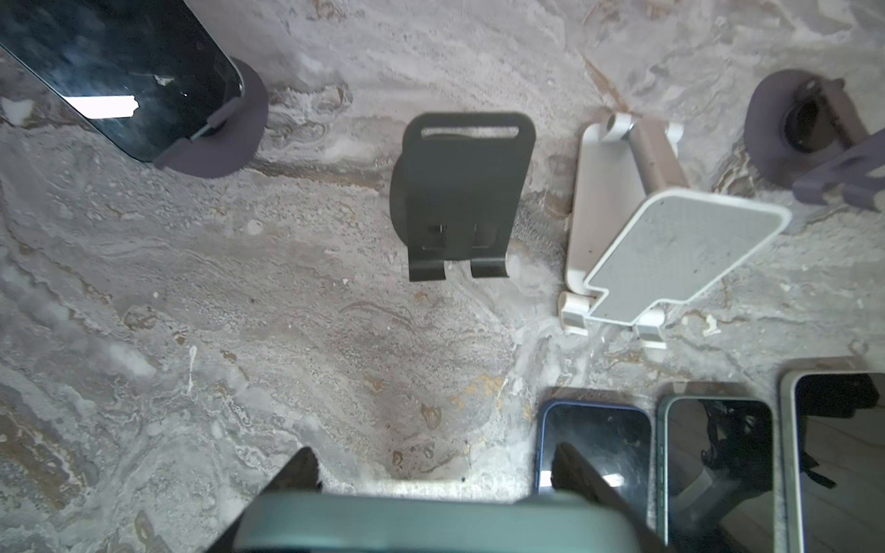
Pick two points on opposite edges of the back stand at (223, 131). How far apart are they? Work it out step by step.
Actual size ≈ 7.7 cm
Opposite edges: (189, 174), (263, 84)
Apparent size = √((263 − 189)² + (174 − 84)²) = 117 px
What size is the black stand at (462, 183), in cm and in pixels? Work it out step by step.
Actual size ≈ 7.4 cm
Opposite edges: (462, 112), (462, 260)
Apparent size = 260 − 112 = 148 px
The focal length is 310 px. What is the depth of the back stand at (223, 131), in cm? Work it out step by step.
Distance = focal length × actual size ÷ apparent size = 310 × 7.7 ÷ 117 = 20.4 cm
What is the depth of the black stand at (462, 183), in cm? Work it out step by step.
Distance = focal length × actual size ÷ apparent size = 310 × 7.4 ÷ 148 = 15.5 cm
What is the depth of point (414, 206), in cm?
15.1
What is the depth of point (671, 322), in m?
0.213
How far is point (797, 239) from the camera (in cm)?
21.9
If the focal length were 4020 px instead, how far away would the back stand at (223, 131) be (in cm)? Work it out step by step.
Distance = focal length × actual size ÷ apparent size = 4020 × 7.7 ÷ 117 = 264.6 cm
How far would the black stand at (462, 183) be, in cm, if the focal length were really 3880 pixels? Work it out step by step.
Distance = focal length × actual size ÷ apparent size = 3880 × 7.4 ÷ 148 = 194.0 cm
